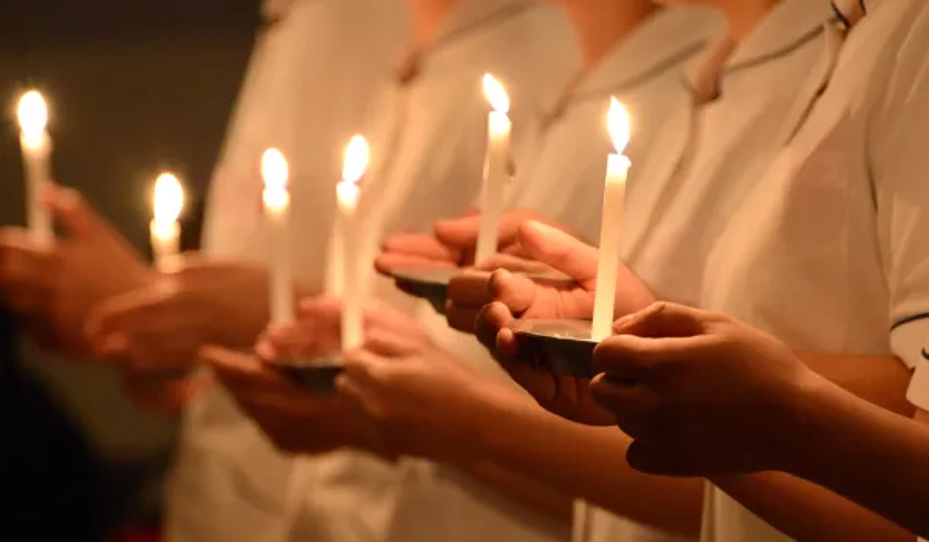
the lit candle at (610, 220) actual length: 15 cm.
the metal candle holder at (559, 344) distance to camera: 123 cm.
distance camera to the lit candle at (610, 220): 124 cm.
